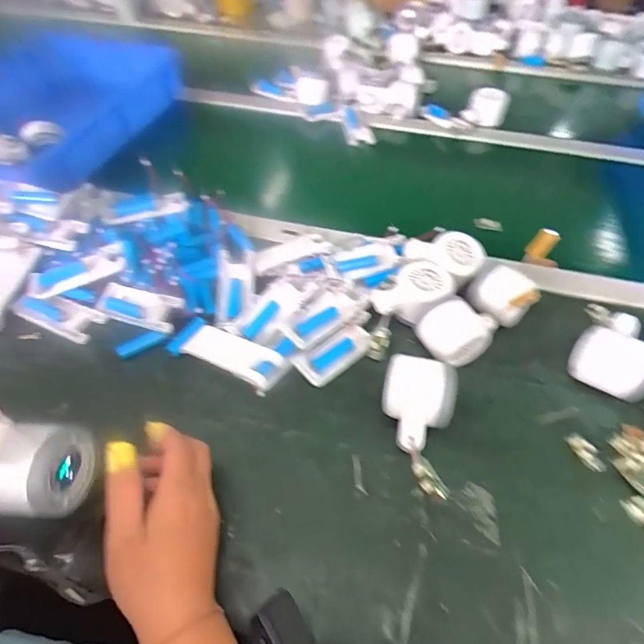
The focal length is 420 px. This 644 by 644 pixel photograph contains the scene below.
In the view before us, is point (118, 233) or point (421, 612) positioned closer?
point (421, 612)

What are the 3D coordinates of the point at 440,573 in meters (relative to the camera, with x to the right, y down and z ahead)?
(0.091, 0.194, 0.323)

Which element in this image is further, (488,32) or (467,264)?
(488,32)

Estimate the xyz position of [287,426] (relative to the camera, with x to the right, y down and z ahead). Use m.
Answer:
(-0.033, 0.098, 0.394)

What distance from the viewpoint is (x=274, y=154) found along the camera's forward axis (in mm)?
886

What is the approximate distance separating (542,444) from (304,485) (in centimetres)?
22.6

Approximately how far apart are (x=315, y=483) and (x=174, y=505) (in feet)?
0.43

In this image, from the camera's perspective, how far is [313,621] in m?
0.30

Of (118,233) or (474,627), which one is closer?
(474,627)

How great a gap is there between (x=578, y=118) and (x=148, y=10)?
44.23 inches

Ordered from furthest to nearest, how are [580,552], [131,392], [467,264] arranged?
[467,264] → [131,392] → [580,552]

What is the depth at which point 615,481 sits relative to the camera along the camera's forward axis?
369 millimetres

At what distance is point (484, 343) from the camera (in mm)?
426

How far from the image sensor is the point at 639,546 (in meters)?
0.34

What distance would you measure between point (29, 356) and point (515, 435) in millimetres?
497

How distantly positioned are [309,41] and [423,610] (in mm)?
1191

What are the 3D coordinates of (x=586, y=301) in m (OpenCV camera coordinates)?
(0.315, -0.024, 0.498)

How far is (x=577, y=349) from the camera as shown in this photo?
43.0cm

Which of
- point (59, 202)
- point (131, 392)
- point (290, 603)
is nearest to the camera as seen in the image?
point (290, 603)

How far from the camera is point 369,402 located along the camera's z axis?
16.15 inches

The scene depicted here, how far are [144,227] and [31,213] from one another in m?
0.13

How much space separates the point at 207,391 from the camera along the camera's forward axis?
1.370 ft

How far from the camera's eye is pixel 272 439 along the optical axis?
385 mm
